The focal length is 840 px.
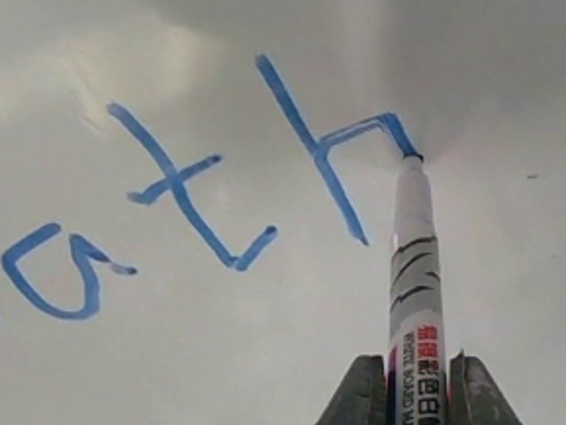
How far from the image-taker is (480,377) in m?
0.12

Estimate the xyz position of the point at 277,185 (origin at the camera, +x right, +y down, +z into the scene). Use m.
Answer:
(-0.001, -0.006, 0.196)

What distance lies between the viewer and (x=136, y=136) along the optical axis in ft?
0.61

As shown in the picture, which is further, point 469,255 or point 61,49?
point 469,255

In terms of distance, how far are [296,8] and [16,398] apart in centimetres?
12.6

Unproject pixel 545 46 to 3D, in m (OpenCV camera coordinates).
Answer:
(0.058, -0.037, 0.181)

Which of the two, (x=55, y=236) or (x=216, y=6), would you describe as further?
(x=55, y=236)

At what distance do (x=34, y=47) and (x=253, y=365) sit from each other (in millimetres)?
99

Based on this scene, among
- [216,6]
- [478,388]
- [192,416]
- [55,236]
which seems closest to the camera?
[478,388]

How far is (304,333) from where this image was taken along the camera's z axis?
22.4 centimetres

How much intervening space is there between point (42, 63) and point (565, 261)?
0.444ft

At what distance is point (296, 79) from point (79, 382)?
0.331ft

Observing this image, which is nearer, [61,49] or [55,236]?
[61,49]

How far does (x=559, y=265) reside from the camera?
21.9 cm

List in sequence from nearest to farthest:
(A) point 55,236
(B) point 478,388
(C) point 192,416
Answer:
1. (B) point 478,388
2. (A) point 55,236
3. (C) point 192,416

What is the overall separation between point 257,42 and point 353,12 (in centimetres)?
2.0

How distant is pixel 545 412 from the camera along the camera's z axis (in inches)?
10.06

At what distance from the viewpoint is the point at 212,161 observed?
0.627ft

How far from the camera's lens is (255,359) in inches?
8.98

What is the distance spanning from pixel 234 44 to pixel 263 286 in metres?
0.07

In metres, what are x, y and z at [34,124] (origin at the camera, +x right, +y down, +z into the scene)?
(-0.049, -0.017, 0.182)

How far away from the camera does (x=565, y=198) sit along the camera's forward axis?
0.21 meters

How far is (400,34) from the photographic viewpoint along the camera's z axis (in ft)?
0.58
